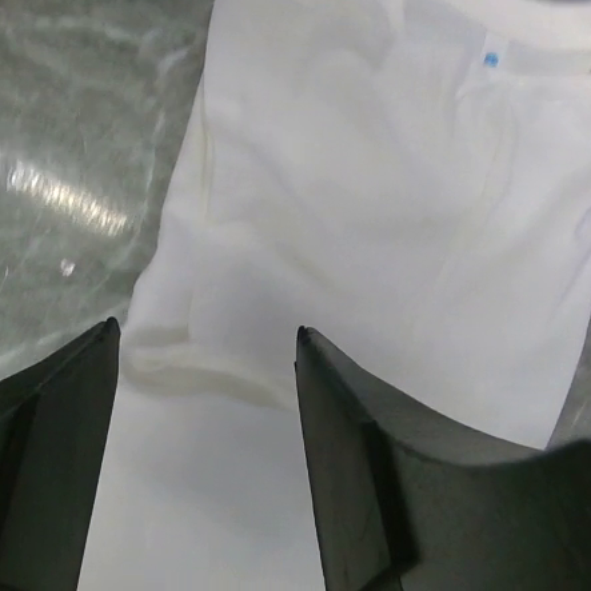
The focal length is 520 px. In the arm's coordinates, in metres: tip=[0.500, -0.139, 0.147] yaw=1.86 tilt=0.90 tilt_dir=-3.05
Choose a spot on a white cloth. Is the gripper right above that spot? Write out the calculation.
White cloth: at (418, 136)
Where the gripper would land: (161, 305)
Error right in the image: about 0.144 m
Error up in the image: about 0.096 m
Image right, in the arm's axes = (cos(yaw), sin(yaw)) = (cos(1.86), sin(1.86)) = (-0.285, 0.958)
Image up, in the arm's axes = (-sin(yaw), cos(yaw)) = (-0.958, -0.285)
Move = error right * image right + error up * image up = 0.144 * (-0.285, 0.958) + 0.096 * (-0.958, -0.285) = (-0.133, 0.111) m
Target = tip + move = (0.500, -0.139) + (-0.133, 0.111) = (0.367, -0.028) m
Distance to move = sqrt((-0.133)^2 + 0.111^2) = 0.173 m
Lined up (within 0.02 m)? 0.173 >= 0.02, so no
